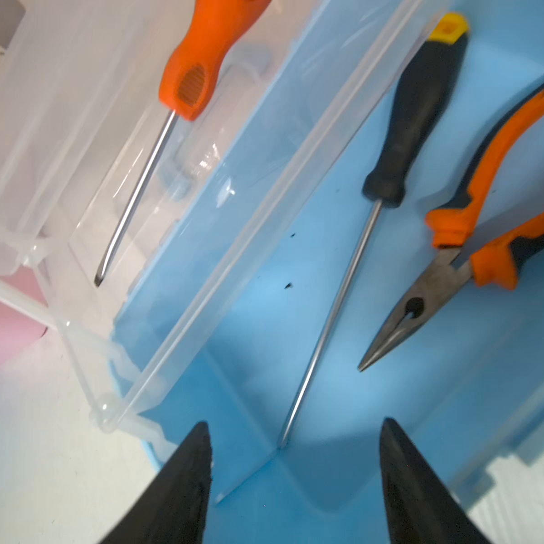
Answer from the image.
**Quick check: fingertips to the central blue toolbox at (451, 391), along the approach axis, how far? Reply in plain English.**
The remaining forward travel before the fingers are even with the central blue toolbox at (451, 391) is 4.9 cm.

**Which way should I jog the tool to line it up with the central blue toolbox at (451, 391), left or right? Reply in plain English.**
Compared with the jaws, the central blue toolbox at (451, 391) is off to the right.

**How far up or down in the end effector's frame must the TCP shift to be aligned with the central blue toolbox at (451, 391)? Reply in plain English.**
In the gripper's frame, the vertical correction needed to align with the central blue toolbox at (451, 391) is 3.2 cm down.

